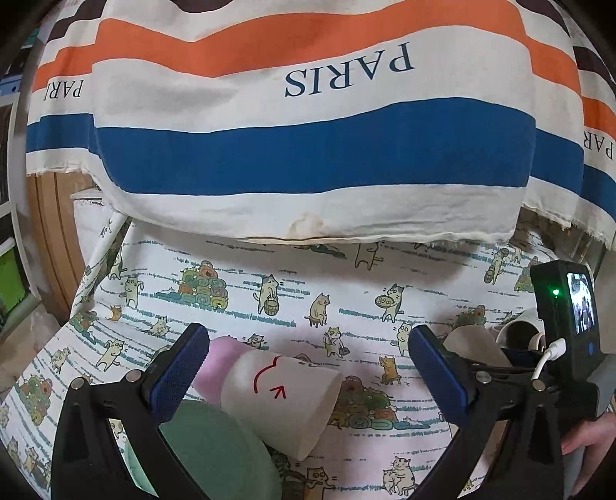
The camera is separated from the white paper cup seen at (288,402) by 12.8 centimeters.
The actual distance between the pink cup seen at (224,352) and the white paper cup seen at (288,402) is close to 6.9 centimeters.
